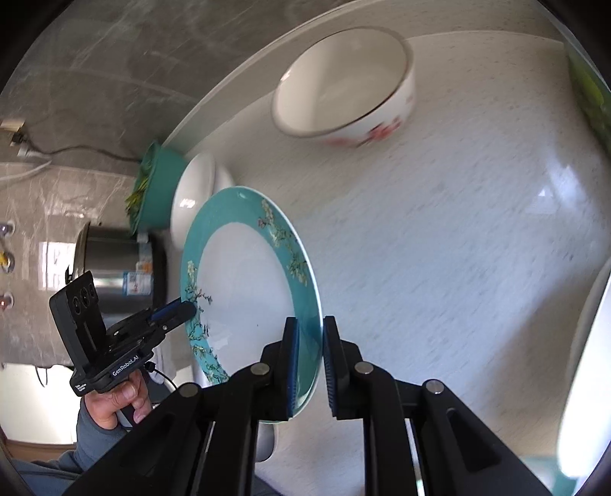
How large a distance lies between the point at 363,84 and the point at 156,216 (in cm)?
39.7

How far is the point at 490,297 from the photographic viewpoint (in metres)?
0.12

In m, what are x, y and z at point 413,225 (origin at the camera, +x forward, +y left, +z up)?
(0.150, -0.076, 0.025)

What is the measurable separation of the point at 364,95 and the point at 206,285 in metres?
0.23

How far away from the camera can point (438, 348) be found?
13.5cm

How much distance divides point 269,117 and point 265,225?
7.20 inches

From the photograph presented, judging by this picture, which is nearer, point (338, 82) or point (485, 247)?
point (485, 247)

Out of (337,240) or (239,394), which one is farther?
(337,240)

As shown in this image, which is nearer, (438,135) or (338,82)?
(438,135)

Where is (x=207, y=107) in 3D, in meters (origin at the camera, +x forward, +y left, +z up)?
(0.283, 0.151, 0.241)

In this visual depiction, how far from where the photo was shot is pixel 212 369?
20.4 cm

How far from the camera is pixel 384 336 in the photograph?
0.526ft

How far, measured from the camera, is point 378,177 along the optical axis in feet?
0.54

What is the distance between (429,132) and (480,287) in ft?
0.38

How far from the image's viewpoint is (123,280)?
340 mm

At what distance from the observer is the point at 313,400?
0.20m

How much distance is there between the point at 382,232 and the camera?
0.16 m

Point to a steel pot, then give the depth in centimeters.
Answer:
(114,267), 32.7 centimeters
